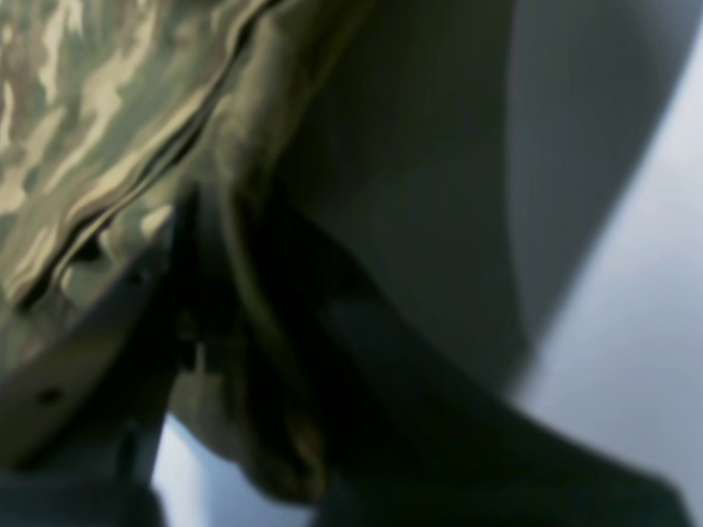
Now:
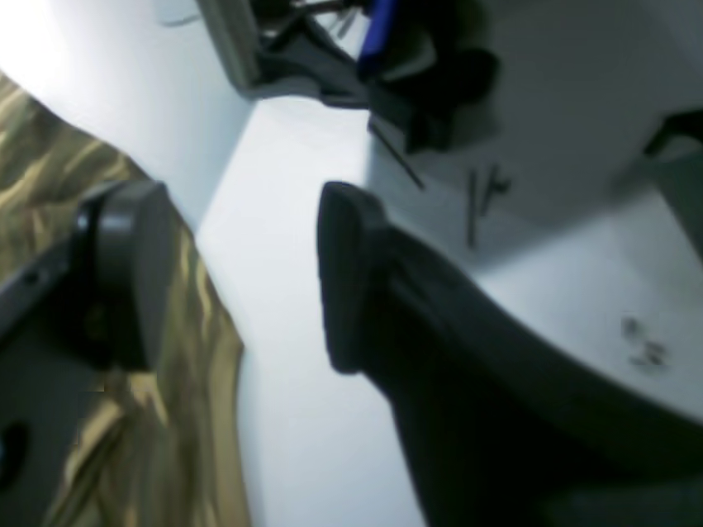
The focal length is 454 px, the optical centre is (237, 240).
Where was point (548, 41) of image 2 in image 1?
out of view
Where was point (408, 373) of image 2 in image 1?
on the gripper
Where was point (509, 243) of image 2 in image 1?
out of view
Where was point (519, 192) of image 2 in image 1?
out of view
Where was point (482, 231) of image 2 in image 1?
out of view
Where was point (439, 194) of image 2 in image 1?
out of view
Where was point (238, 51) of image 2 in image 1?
out of view
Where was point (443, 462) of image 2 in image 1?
on the gripper
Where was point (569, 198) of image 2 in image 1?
out of view
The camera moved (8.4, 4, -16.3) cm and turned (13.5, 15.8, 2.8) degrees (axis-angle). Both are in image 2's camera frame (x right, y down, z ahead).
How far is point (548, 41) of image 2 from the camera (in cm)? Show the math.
In image 1: out of view, so can't triangulate
Estimated depth ~ 29.2 cm
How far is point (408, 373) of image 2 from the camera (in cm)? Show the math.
In image 1: it moves with the camera, so can't triangulate
Estimated depth ~ 7.5 cm
